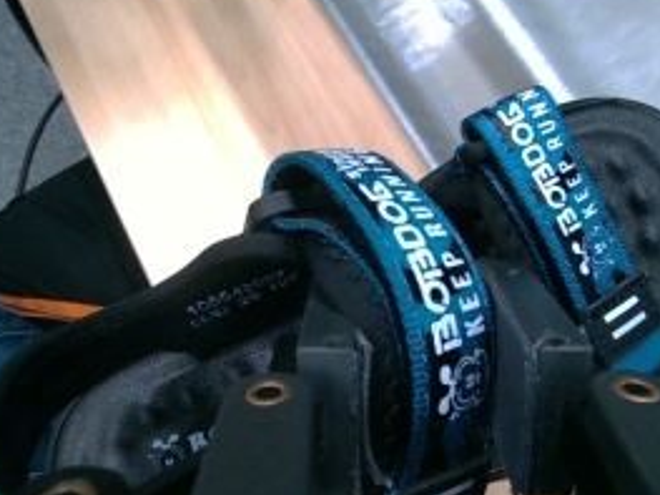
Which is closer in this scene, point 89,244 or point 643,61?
point 643,61

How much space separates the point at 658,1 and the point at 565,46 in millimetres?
79

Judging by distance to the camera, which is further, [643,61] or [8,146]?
[8,146]

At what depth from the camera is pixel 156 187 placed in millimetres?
406

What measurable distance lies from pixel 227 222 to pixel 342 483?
0.33 m

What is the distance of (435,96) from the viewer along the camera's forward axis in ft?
1.29

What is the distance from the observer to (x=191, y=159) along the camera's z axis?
1.338ft

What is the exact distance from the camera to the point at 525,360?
0.07 meters

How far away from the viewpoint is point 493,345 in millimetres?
79

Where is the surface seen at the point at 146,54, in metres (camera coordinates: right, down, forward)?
(-0.139, -0.148, 0.435)

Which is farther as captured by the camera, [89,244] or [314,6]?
[89,244]

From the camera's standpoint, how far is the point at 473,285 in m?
0.08

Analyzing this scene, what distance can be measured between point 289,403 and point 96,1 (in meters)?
0.48

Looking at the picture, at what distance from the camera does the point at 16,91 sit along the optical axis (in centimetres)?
127.1

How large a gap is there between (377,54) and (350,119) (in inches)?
2.17

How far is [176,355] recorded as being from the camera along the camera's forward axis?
100 millimetres

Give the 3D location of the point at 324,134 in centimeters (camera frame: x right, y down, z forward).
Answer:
(-0.3, -8.1, 39.9)
